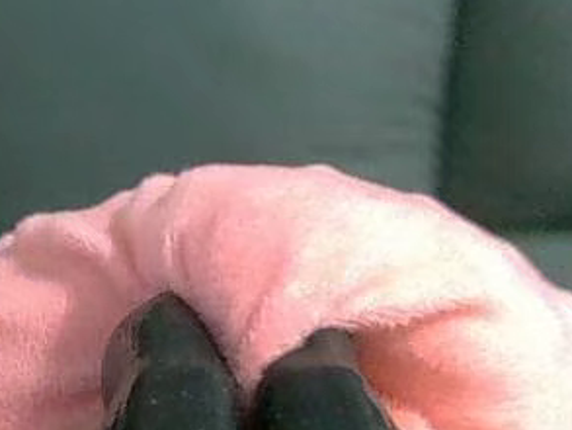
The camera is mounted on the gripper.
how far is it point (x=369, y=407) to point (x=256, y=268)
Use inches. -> 1.0
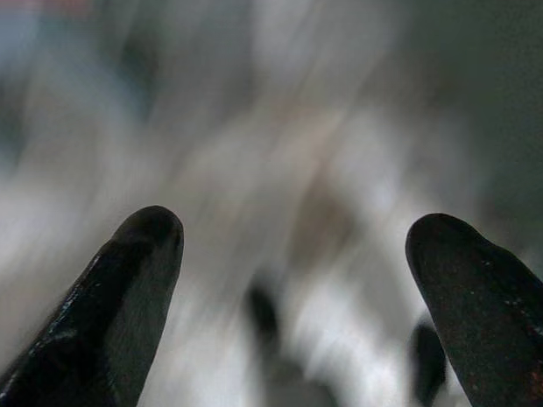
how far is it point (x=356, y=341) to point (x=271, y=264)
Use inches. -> 8.5
